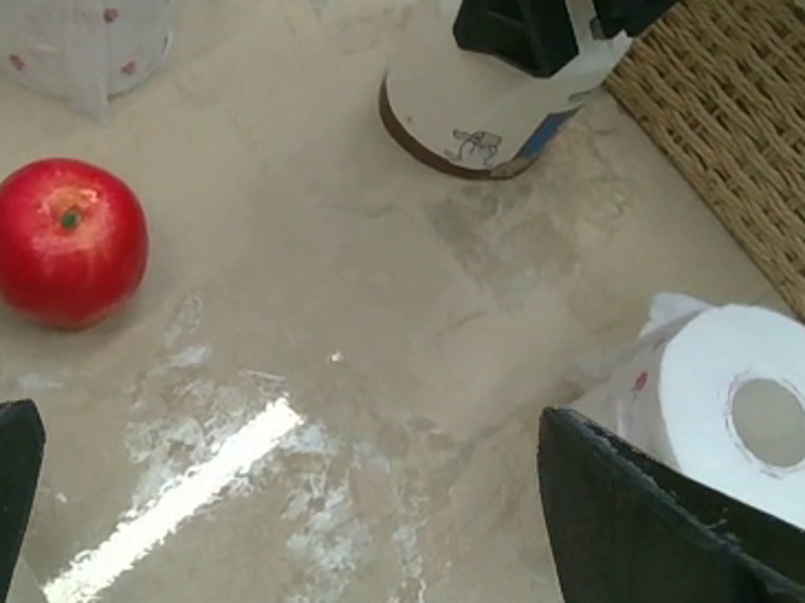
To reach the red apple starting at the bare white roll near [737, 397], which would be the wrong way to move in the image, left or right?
right
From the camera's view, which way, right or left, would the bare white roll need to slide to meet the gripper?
left
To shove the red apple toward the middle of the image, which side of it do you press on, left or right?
left
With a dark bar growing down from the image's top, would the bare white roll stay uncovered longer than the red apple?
yes
